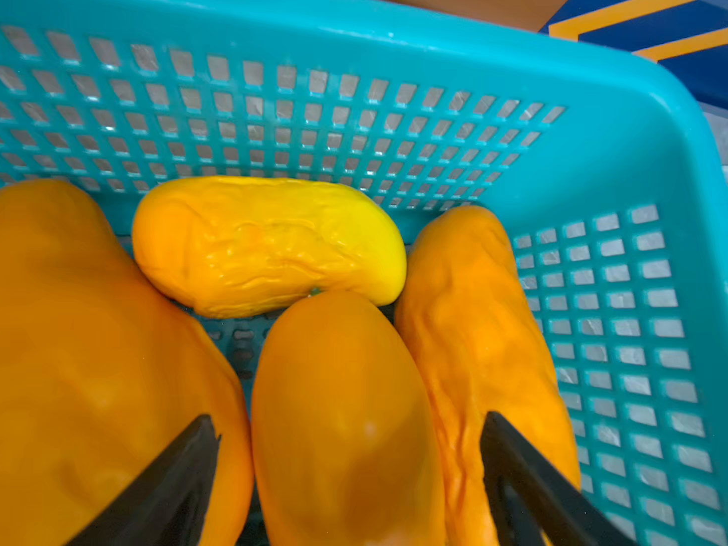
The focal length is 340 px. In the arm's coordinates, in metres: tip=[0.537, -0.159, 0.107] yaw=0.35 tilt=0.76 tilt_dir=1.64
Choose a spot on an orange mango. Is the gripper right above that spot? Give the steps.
Orange mango: pixel (339, 362)
Going straight down, the gripper lands at: (348, 427)
Error right in the picture ~ -0.001 m
Error up in the picture ~ 0.016 m
Picture right, in the arm's axes = (cos(yaw), sin(yaw)) = (cos(0.35), sin(0.35)) = (0.939, 0.343)
Picture up, in the arm's axes = (-sin(yaw), cos(yaw)) = (-0.343, 0.939)
Move = error right * picture right + error up * picture up = -0.001 * (0.939, 0.343) + 0.016 * (-0.343, 0.939) = (-0.006, 0.015) m
Target = tip + move = (0.537, -0.159) + (-0.006, 0.015) = (0.531, -0.144) m
Length of the move = sqrt((-0.006)**2 + 0.015**2) = 0.016 m
Lined up (within 0.02 m)? 0.016 < 0.02, so yes
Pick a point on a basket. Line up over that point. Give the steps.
Basket: pixel (634, 103)
Going straight down, the gripper lands at: (348, 427)
Error right in the picture ~ 0.106 m
Error up in the picture ~ 0.104 m
Picture right, in the arm's axes = (cos(yaw), sin(yaw)) = (cos(0.35), sin(0.35)) = (0.939, 0.343)
Picture up, in the arm's axes = (-sin(yaw), cos(yaw)) = (-0.343, 0.939)
Move = error right * picture right + error up * picture up = 0.106 * (0.939, 0.343) + 0.104 * (-0.343, 0.939) = (0.064, 0.134) m
Target = tip + move = (0.537, -0.159) + (0.064, 0.134) = (0.601, -0.025) m
Length of the move = sqrt(0.064**2 + 0.134**2) = 0.148 m
Already lined up (within 0.02 m)? 0.148 >= 0.02, so no
